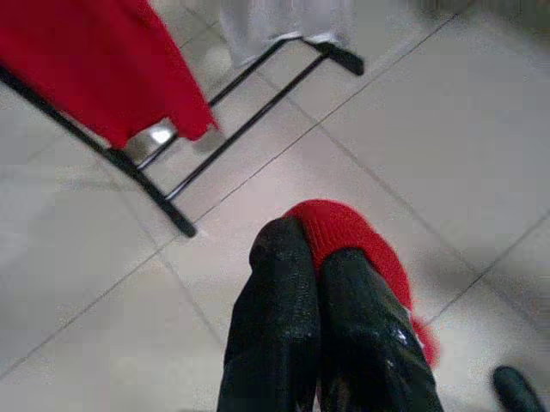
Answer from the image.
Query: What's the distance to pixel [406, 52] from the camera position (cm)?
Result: That's 99.0 centimeters.
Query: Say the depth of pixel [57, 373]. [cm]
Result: 86.8 centimeters from the camera.
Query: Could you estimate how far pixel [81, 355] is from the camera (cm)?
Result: Somewhere near 87.1 centimeters.
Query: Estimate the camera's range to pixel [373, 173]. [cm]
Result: Maybe 89.7 centimeters.
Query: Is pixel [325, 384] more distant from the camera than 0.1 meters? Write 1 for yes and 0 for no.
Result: 0
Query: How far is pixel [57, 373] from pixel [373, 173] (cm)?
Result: Roughly 94.2 centimeters in a straight line.
